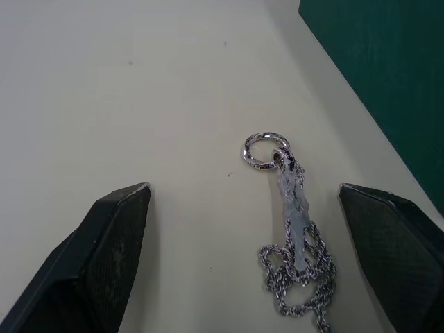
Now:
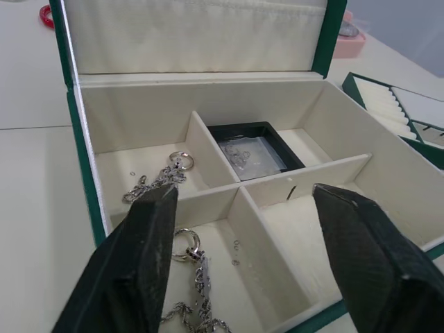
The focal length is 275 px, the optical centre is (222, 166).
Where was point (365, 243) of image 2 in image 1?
on the gripper
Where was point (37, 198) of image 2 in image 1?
[274, 37]
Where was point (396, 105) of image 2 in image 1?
out of view
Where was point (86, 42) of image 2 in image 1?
out of view
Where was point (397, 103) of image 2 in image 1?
out of view
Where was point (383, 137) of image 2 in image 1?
out of view
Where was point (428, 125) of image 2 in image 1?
out of view
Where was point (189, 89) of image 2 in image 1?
out of view
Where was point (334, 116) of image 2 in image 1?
out of view
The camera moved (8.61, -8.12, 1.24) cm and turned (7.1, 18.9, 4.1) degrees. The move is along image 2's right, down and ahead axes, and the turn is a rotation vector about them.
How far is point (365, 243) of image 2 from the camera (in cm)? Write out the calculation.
Match in image 1: it moves with the camera, so can't triangulate
Depth by eye ≈ 6.5 cm
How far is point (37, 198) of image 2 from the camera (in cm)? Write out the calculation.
Match in image 1: (274, 37)
Lens distortion: small
Corrected for the turn = (274, 37) rotated by (-7.1, -18.9, -4.1) degrees = (174, 77)
Shift in x = 174 - 37 = 137 px
Pixels from centre = 174 - 222 = -48 px
Depth = (focal length * move right - pixels from centre * move ahead) / shift = (275 * 8.61 - (-48) * 1.24) / 137 = (2367.75 - (-59.52)) / 137 = 2427.27 / 137 = 17.7 cm
